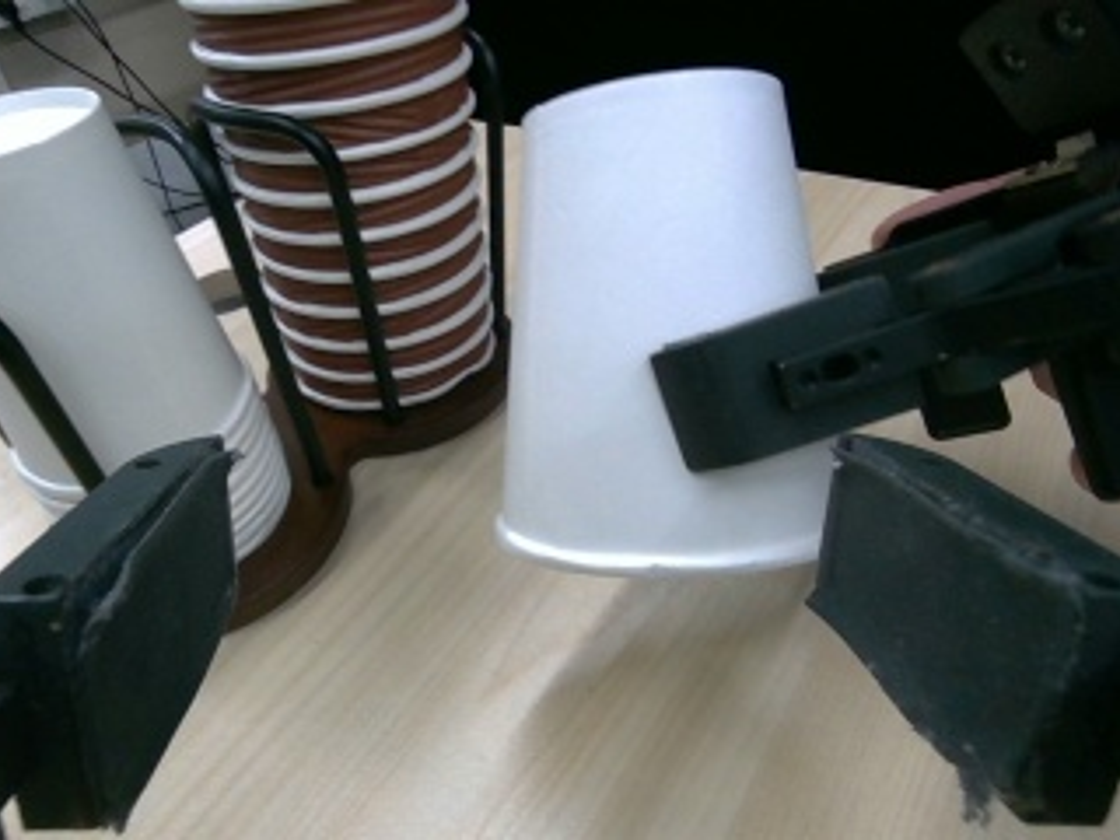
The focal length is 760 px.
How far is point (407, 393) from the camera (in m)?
0.285
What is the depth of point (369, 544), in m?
0.260
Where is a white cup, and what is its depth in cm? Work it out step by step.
Pixel: (663, 253)
Edge pixels: (663, 75), (663, 572)
Apparent span = 572 − 75 = 497 px
Physical span ≈ 9.2 cm
Distance = focal length × physical span ÷ apparent span = 760 × 9.2 ÷ 497 = 14.1 cm
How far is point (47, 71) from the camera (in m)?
1.357
